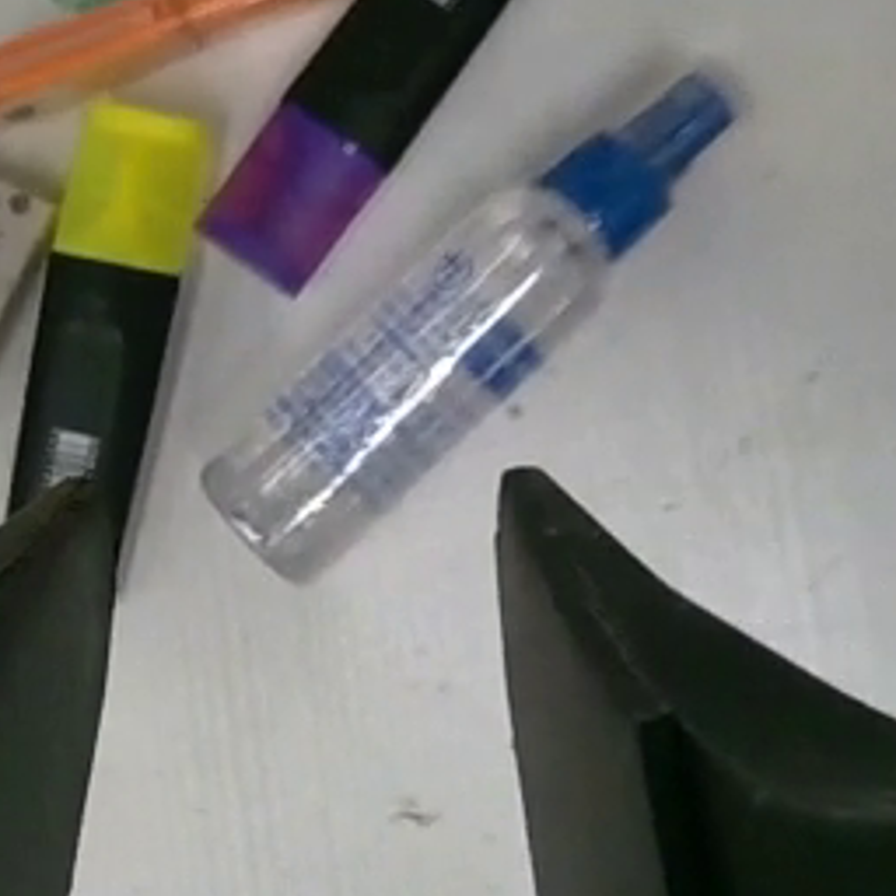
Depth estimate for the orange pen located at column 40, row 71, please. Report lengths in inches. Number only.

10.8

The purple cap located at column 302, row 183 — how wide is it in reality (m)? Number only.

0.025

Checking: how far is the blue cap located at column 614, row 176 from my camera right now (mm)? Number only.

269

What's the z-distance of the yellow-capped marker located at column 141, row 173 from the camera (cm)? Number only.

28.1

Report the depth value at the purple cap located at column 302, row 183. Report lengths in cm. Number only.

27.9

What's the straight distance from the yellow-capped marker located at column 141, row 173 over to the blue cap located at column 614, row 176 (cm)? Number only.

9.4

